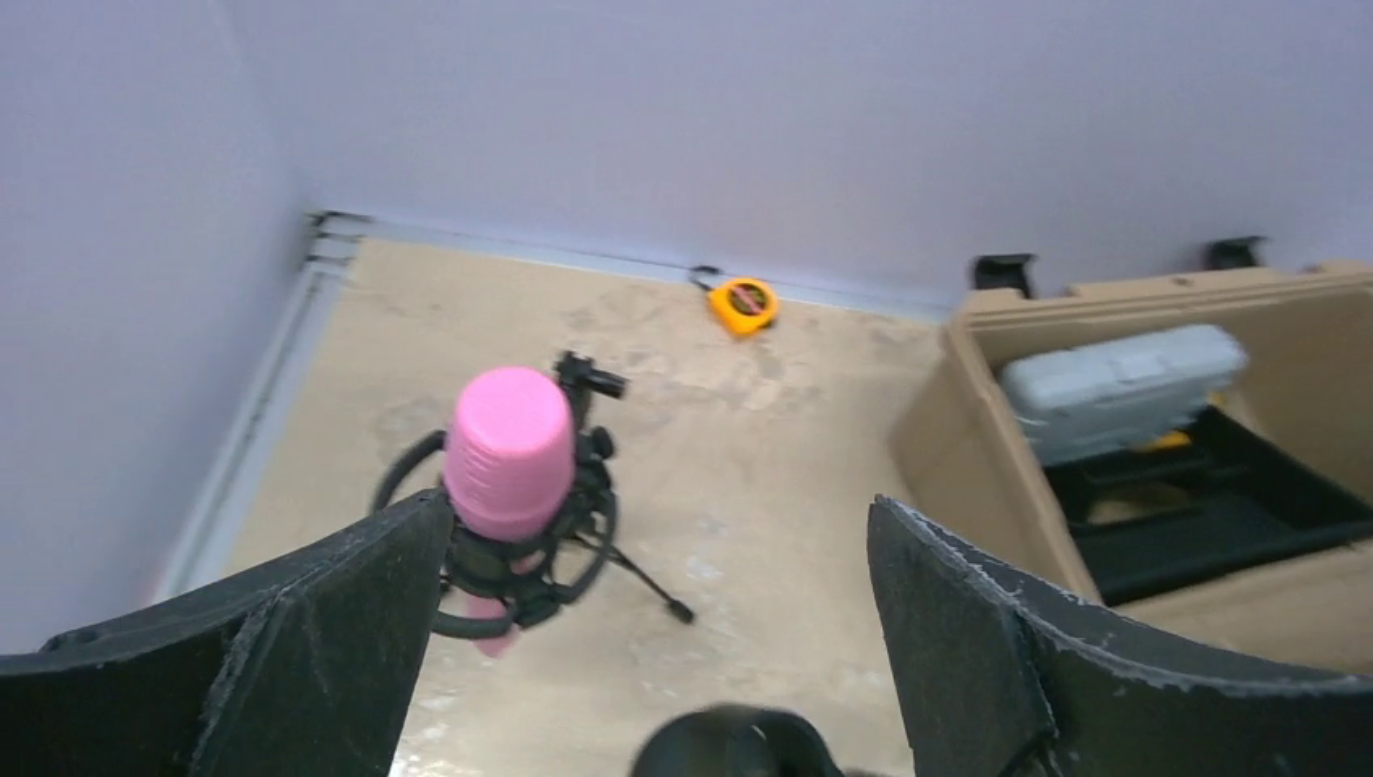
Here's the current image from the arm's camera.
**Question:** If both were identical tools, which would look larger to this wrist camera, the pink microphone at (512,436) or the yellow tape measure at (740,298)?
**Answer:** the pink microphone

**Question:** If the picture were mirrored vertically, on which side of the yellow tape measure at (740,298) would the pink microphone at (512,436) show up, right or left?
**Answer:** left

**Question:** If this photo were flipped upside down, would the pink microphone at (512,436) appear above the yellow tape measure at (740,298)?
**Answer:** yes

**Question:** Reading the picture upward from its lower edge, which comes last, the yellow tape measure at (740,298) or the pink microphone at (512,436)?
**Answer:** the yellow tape measure

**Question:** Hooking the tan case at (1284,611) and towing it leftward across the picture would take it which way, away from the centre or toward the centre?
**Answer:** toward the centre

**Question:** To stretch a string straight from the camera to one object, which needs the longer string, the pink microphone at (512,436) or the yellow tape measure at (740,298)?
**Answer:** the yellow tape measure

